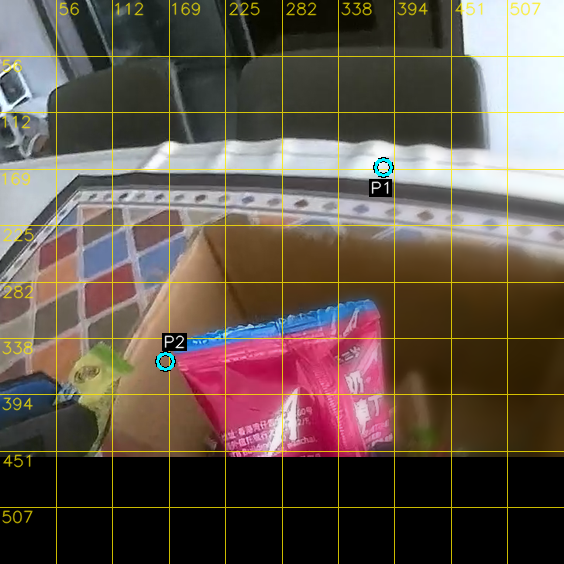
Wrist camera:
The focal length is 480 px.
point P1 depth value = 59.1 cm
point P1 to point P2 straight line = 40.8 cm
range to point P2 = 26.8 cm
